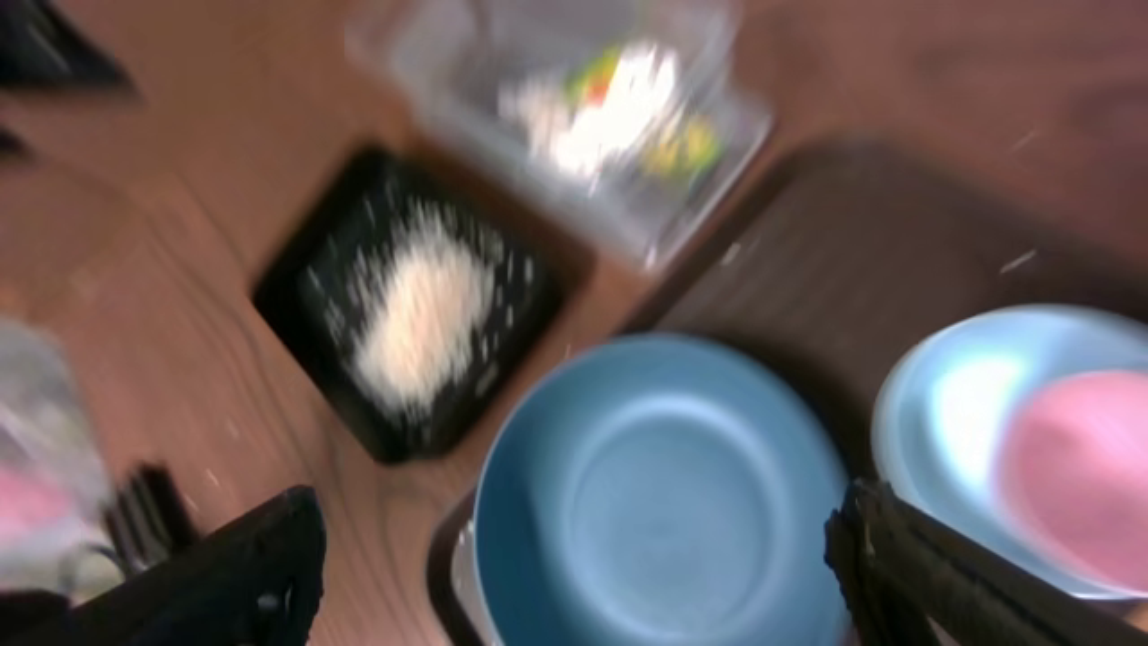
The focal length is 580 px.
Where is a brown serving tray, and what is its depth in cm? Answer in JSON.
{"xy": [867, 252], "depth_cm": 34.9}
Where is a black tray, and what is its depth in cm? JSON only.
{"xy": [313, 313], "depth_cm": 54.1}
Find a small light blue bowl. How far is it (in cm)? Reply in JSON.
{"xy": [974, 370], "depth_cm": 29.1}
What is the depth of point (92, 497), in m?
0.626
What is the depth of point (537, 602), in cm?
34.4
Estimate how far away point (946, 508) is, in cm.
28.6
